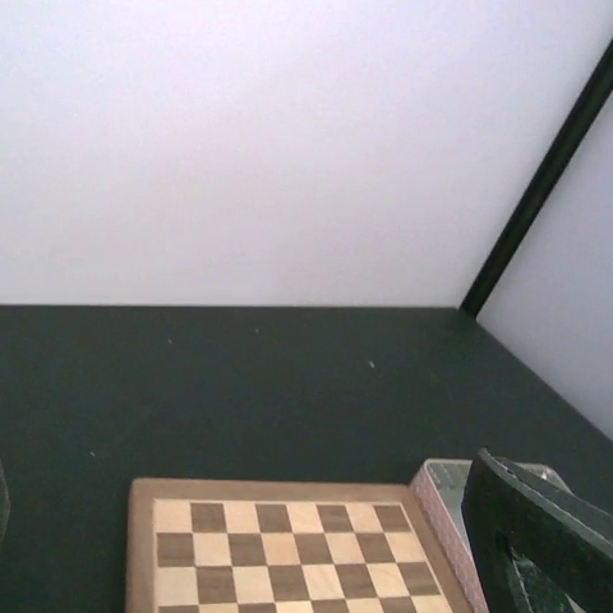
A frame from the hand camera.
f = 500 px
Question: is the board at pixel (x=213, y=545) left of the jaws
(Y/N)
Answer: Y

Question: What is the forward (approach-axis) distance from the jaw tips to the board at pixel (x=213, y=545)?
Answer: Approximately 8.7 in

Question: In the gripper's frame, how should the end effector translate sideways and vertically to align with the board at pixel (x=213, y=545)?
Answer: 0.8 in left, 11.4 in down

